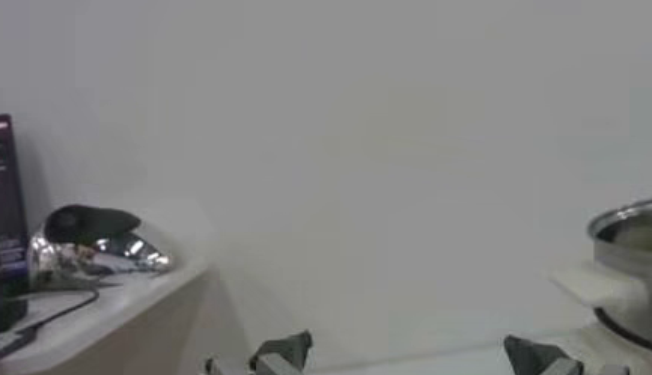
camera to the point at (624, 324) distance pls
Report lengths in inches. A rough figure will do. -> about 14 in
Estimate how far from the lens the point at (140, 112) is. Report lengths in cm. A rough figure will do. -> about 78 cm
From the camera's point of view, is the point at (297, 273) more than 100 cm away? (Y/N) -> N
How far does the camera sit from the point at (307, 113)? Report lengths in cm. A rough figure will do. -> about 73 cm
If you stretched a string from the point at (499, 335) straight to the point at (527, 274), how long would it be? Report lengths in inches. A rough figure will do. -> about 4 in
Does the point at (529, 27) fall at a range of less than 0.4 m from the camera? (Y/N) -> N
